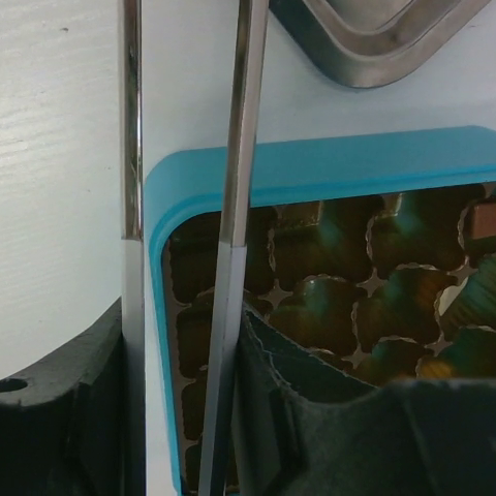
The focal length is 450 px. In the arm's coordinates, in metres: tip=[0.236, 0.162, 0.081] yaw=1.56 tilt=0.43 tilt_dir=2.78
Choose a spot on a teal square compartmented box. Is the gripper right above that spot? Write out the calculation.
Teal square compartmented box: at (421, 231)
Spot straight below the gripper: (181, 299)
Offset right in the picture ≈ 0.116 m
Offset up in the picture ≈ -0.003 m
Picture right, in the arm's axes = (cos(yaw), sin(yaw)) = (cos(1.56), sin(1.56)) = (0.011, 1.000)
Picture up, in the arm's axes = (-sin(yaw), cos(yaw)) = (-1.000, 0.011)
Move = offset right * picture right + offset up * picture up = 0.116 * (0.011, 1.000) + (-0.003) * (-1.000, 0.011) = (0.004, 0.116) m
Target = tip + move = (0.236, 0.162) + (0.004, 0.116) = (0.240, 0.278) m
Distance to move = sqrt(0.004^2 + 0.116^2) = 0.116 m
Lined up (within 0.02 m)? 0.116 >= 0.02, so no
